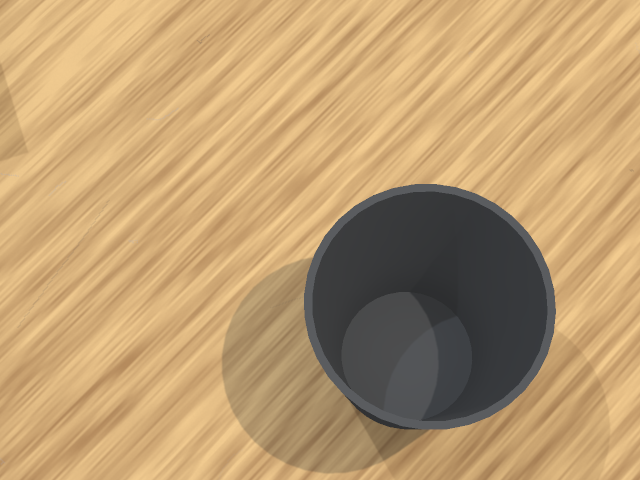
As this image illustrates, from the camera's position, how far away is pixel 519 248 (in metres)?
0.45

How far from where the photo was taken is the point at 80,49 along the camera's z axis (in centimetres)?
57.9

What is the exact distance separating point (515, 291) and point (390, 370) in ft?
0.28

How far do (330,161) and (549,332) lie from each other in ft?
0.54

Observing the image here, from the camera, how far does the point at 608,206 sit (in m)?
0.56

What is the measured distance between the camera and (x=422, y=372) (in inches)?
21.01

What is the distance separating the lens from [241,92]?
0.57 metres

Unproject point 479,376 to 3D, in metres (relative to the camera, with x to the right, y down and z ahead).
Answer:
(0.067, 0.058, 0.514)

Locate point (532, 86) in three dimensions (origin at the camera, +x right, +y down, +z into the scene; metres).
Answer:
(0.101, -0.073, 0.576)

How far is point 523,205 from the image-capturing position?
56.0cm

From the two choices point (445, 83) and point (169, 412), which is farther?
point (445, 83)

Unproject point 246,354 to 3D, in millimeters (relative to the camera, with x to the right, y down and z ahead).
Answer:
(-33, 51, 539)

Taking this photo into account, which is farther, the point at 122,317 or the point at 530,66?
the point at 530,66

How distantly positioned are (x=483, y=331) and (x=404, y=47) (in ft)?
0.49

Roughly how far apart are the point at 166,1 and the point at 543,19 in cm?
18.2

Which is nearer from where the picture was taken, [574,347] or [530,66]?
[574,347]

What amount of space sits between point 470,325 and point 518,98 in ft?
0.38

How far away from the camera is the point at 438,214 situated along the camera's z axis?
1.533 feet

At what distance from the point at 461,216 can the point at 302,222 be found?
0.11m

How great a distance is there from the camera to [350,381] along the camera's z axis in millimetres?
532

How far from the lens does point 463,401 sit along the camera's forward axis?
0.51 meters
